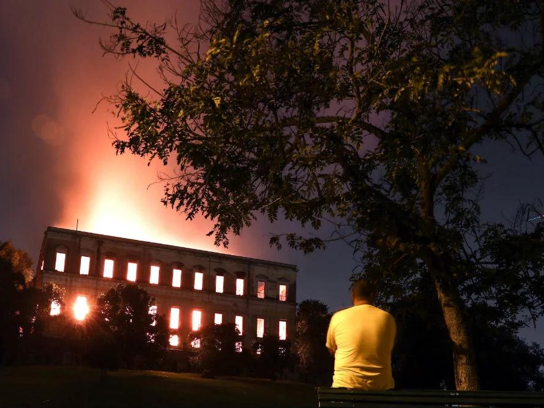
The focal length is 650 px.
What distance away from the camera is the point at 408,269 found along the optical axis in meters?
14.4

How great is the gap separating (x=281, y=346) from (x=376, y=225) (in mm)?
49258

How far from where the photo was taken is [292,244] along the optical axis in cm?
1562

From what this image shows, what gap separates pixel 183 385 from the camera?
44.1 metres

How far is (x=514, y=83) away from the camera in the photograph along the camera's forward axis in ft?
31.1

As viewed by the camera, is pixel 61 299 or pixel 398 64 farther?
pixel 61 299

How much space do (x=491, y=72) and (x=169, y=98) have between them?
653 centimetres

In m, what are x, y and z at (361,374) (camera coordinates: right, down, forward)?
(0.87, 1.66, 6.29)

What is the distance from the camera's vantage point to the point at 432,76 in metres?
10.7

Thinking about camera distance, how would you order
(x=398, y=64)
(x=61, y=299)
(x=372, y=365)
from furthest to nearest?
(x=61, y=299) > (x=398, y=64) > (x=372, y=365)

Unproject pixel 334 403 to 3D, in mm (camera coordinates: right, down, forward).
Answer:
(535, 1705, 5513)

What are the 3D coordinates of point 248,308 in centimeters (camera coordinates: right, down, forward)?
(-279, 1225, 7588)

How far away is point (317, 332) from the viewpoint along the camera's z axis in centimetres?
5690

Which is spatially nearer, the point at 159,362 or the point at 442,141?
the point at 442,141

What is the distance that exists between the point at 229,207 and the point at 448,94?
5485mm

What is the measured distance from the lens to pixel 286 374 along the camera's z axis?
226ft

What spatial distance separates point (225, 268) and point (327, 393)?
72.4 meters

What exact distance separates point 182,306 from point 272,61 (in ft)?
204

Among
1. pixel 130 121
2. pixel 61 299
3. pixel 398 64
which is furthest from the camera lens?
pixel 61 299

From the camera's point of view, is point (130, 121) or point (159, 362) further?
point (159, 362)

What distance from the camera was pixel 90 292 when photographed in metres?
67.5

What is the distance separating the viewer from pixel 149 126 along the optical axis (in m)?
13.3

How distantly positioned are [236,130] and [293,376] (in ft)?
193
